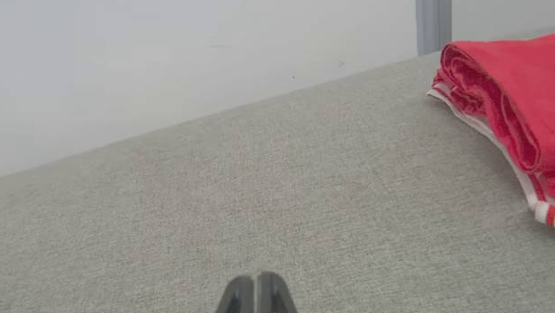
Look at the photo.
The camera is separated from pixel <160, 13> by 21.7 inches.
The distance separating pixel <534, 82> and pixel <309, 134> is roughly 5.6 inches.
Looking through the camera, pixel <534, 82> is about 10.0 inches away.
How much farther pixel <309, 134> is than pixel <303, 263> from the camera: 4.4 inches.
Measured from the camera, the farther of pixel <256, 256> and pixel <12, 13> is pixel <12, 13>.
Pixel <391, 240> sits 8.8 inches from the camera.
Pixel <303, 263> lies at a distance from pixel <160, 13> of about 16.9 inches.
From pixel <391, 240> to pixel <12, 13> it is 19.9 inches.
